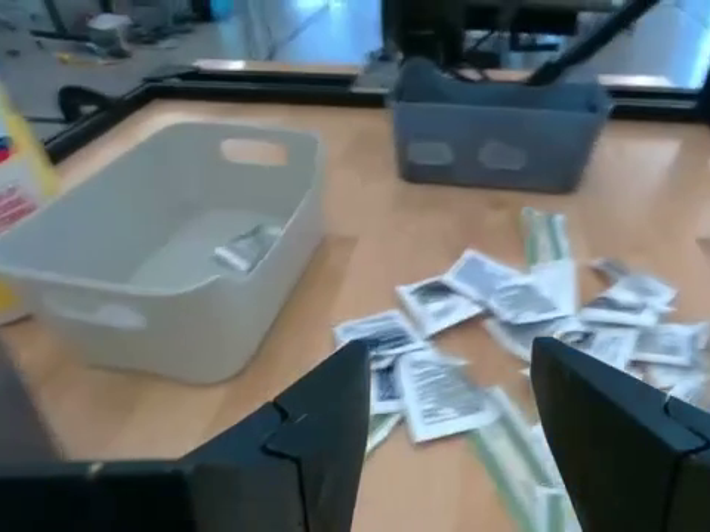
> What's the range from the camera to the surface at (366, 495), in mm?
Looks like 231 millimetres.
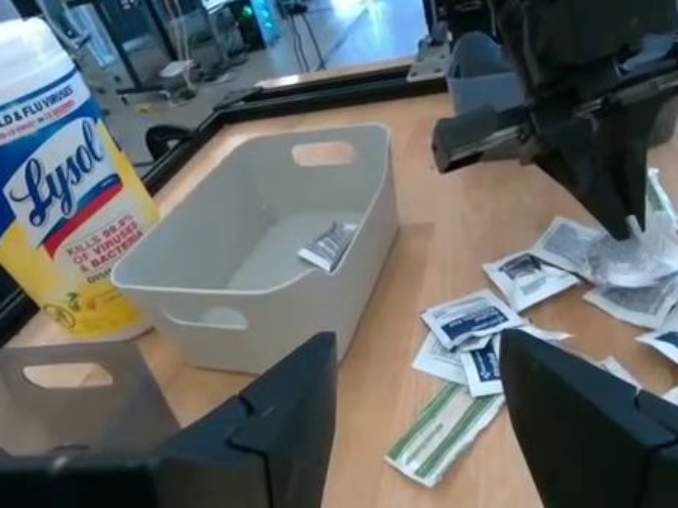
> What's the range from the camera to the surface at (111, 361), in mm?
Looks like 251 millimetres.
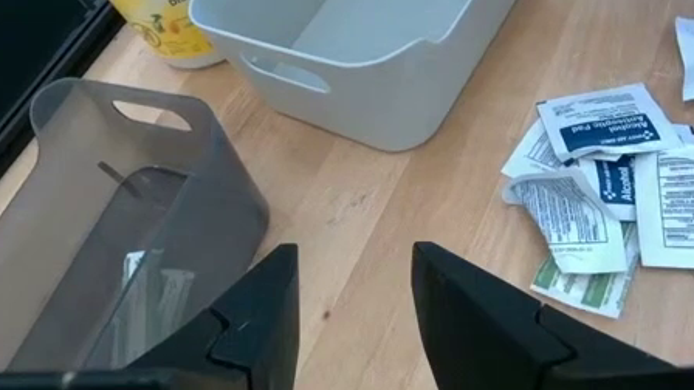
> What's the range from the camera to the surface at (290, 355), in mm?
Looks like 90 millimetres.
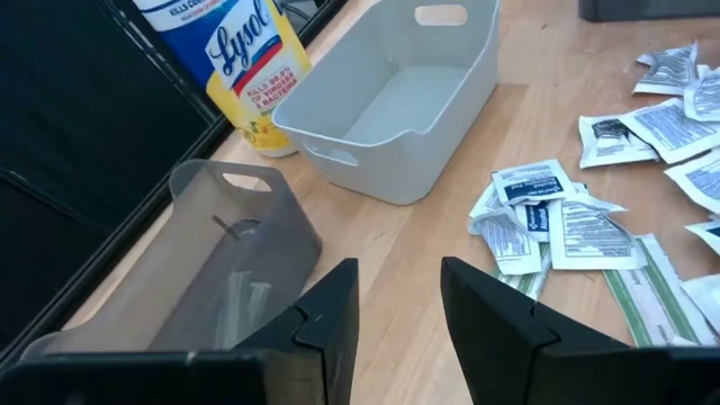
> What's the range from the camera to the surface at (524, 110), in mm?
Looks like 323 millimetres.
